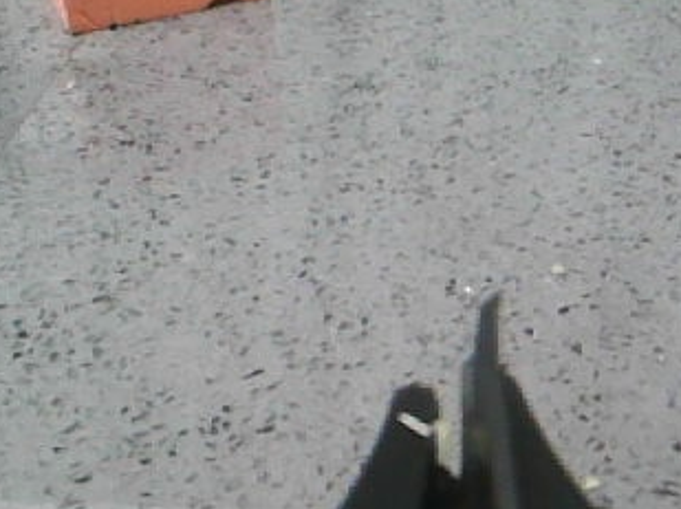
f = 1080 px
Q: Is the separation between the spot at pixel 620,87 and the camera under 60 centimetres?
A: Yes.
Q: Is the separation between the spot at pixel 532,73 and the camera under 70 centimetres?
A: Yes.
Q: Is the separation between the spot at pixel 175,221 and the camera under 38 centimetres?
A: Yes.
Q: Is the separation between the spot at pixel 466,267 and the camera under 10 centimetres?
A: No.
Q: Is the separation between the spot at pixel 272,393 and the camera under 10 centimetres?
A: No.
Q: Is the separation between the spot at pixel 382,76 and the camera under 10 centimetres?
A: No.
